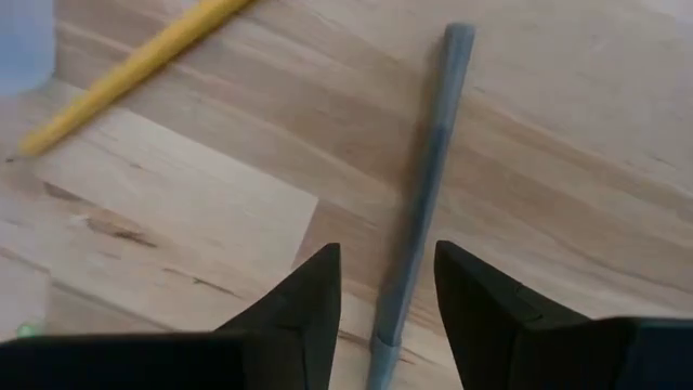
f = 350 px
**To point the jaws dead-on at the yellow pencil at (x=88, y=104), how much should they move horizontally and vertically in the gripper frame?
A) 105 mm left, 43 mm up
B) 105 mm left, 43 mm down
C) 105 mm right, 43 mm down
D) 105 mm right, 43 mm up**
A) 105 mm left, 43 mm up

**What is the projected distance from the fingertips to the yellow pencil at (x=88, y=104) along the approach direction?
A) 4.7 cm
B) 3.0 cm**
B) 3.0 cm

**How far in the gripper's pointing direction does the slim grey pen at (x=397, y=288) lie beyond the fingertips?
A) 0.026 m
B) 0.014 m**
B) 0.014 m

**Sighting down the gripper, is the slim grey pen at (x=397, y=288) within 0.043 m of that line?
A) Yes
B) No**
A) Yes

